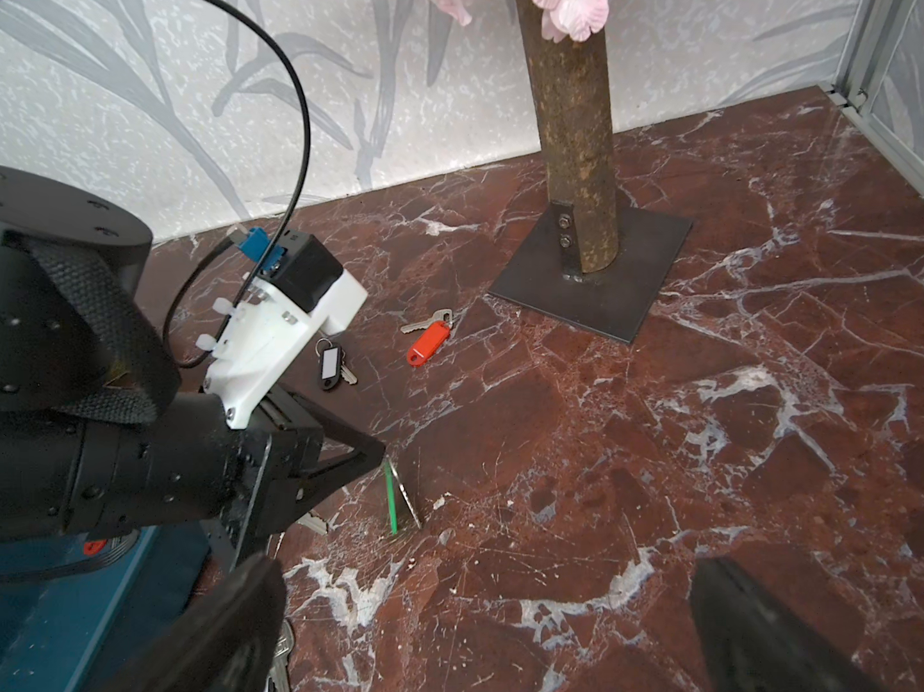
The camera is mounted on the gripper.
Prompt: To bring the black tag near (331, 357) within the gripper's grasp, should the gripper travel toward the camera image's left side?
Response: Yes.

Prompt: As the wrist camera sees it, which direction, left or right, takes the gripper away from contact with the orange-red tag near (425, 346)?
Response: Right.

